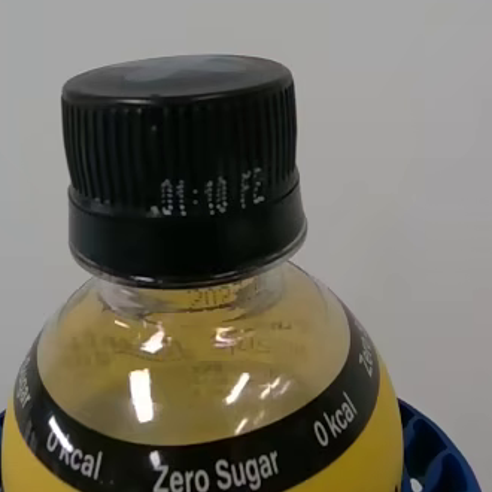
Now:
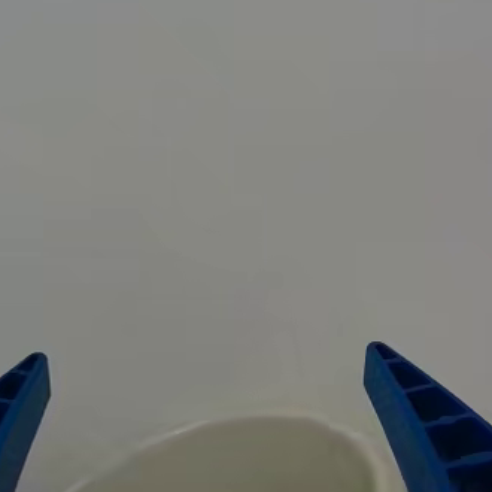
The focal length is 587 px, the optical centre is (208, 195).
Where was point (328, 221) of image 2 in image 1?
out of view
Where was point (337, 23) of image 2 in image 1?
out of view
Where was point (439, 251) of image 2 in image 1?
out of view
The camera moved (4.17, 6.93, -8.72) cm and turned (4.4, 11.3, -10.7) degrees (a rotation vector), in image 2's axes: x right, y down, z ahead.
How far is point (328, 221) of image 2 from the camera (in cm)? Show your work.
In image 1: out of view, so can't triangulate
Depth ≈ 37.8 cm
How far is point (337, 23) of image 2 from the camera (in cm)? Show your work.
In image 1: out of view, so can't triangulate
Depth ≈ 37.7 cm
